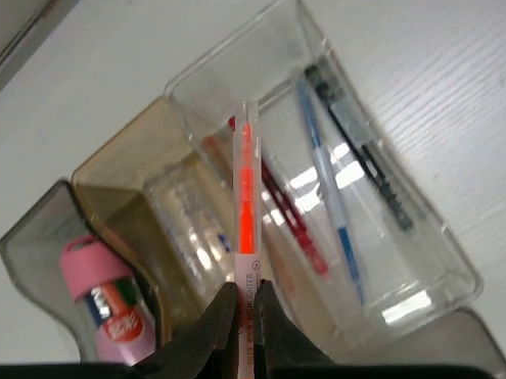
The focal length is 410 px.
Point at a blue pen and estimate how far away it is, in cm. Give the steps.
Location: (329, 194)
Endpoints: (297, 79), (363, 303)
Apparent size = sqrt((363 - 297)**2 + (303 - 79)**2) = 234 px
True size ~ 14.1 cm
Depth = focal length * true size / apparent size = 410 * 14.1 / 234 = 24.7 cm
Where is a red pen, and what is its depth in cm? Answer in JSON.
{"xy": [290, 217], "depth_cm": 25.2}
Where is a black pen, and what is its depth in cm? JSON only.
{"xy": [370, 158], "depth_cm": 23.2}
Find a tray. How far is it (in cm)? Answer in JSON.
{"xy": [416, 286], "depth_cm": 23.0}
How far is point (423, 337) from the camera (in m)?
0.229
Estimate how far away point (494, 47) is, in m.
0.213
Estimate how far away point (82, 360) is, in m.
0.263
